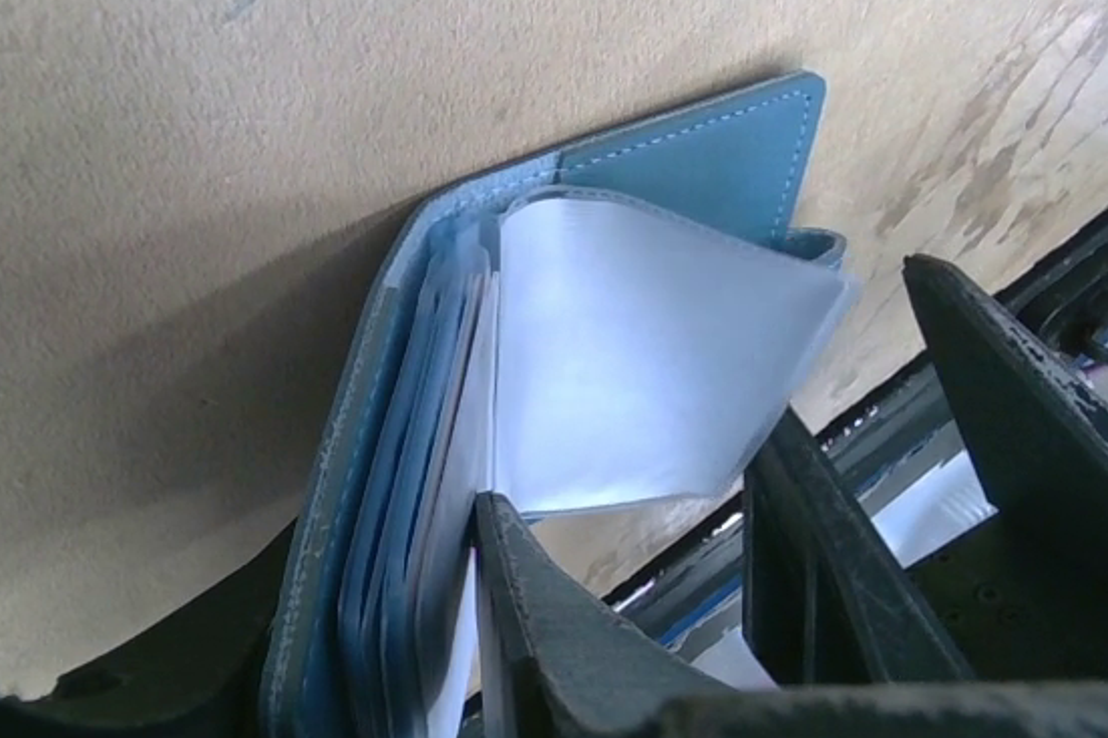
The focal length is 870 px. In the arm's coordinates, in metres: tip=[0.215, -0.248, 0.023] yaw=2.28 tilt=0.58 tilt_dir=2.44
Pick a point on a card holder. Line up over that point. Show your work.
Card holder: at (712, 157)
Going straight down, the gripper lands at: (368, 440)
Gap right in the picture ≈ 0.069 m
Gap up in the picture ≈ 0.041 m
Picture right, in the arm's axes = (cos(yaw), sin(yaw)) = (cos(2.28), sin(2.28)) = (-0.651, 0.759)
Picture up, in the arm's axes = (-sin(yaw), cos(yaw)) = (-0.759, -0.651)
Move = gap right × picture right + gap up × picture up = 0.069 × (-0.651, 0.759) + 0.041 × (-0.759, -0.651) = (-0.076, 0.026) m
Goal = tip + move = (0.215, -0.248) + (-0.076, 0.026) = (0.139, -0.222) m
Length of the move = √((-0.076)² + 0.026²) = 0.080 m
Lined up before moving (within 0.02 m)? 0.080 ≥ 0.02, so no
